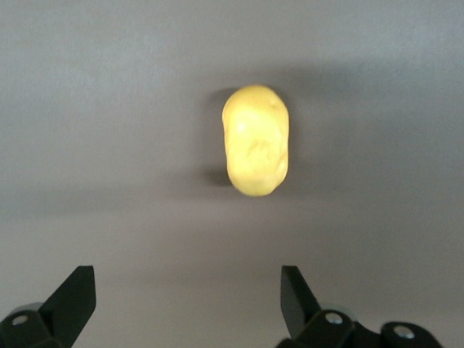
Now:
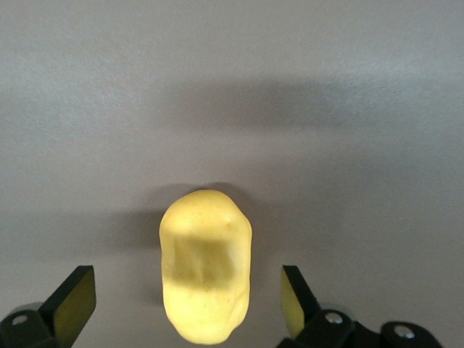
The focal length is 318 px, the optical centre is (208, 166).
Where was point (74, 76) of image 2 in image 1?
[158, 5]
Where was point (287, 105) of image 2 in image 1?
[316, 20]
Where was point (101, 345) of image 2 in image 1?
[179, 216]
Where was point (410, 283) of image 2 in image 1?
[412, 157]
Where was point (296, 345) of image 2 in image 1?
on the gripper
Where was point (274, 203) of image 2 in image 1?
[307, 98]
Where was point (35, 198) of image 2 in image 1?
[130, 102]
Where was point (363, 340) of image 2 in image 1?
on the gripper
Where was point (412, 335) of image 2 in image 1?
on the gripper
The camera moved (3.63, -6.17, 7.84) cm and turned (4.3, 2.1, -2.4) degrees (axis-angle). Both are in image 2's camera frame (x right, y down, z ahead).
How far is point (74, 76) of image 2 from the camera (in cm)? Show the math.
Same point in image 1: (158, 5)
Lens distortion: small
Without the rotation = (158, 5) rotated by (-4.3, -2.1, 2.4) degrees = (154, 31)
Parallax in x = 154 - 74 = 80 px
Pixels from centre = 154 - 208 = -54 px
Depth = (focal length · move right - pixels from centre · move ahead) / parallax = (318 · 3.63 - (-54) · 7.84) / 80 = (1154.34 - (-423.36)) / 80 = 1577.7 / 80 = 19.7 cm
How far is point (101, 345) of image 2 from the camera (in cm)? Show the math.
Same point in image 1: (179, 216)
Lens distortion: small
Without the rotation = (179, 216) rotated by (-4.3, -2.1, 2.4) degrees = (164, 240)
Parallax in y = 240 - 345 = -105 px
Pixels from centre = 240 - 166 = 74 px
Depth = (focal length · move down - pixels from centre · move ahead) / parallax = (318 · (-6.17) - 74 · 7.84) / (-105) = (-1962.06 - 580.16) / (-105) = -2542.22 / (-105) = 24.2 cm
